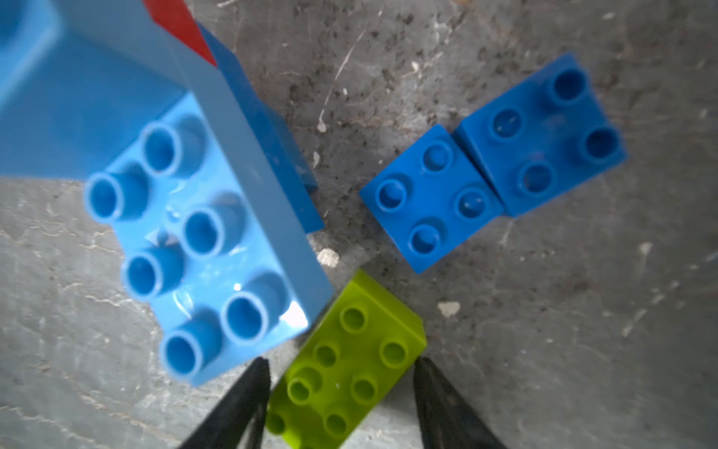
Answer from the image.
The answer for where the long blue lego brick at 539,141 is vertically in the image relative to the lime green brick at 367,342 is up.
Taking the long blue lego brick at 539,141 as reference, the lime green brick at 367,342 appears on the left side in the photo.
